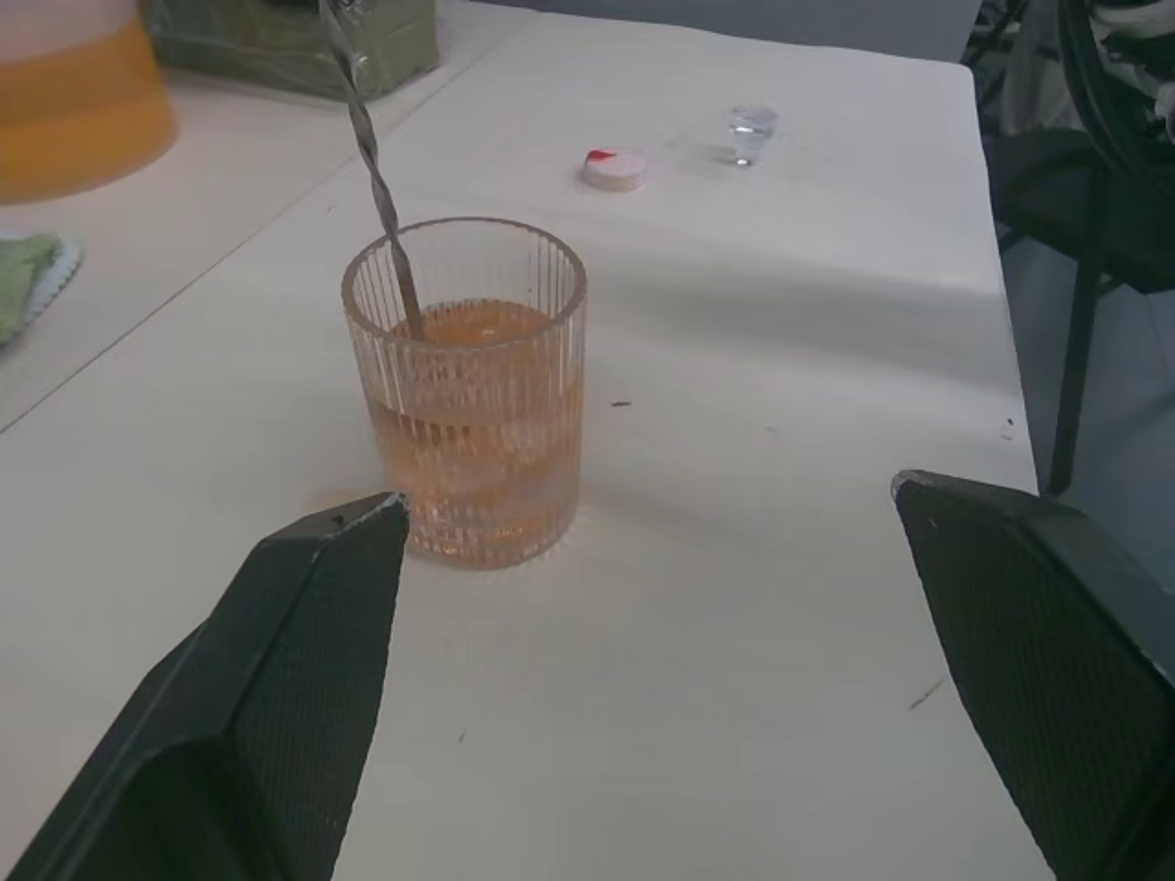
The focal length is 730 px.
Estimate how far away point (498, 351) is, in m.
0.19
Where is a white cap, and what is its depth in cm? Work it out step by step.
Location: (610, 169)
Edge pixels: (584, 166), (645, 174)
Size in pixels = √((645 − 584)² + (174 − 166)²) = 62 px
Real size ≈ 3.6 cm
Distance = focal length × real size ÷ size in pixels = 730 × 3.6 ÷ 62 = 42.4 cm
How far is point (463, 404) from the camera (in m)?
0.19
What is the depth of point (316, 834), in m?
0.07
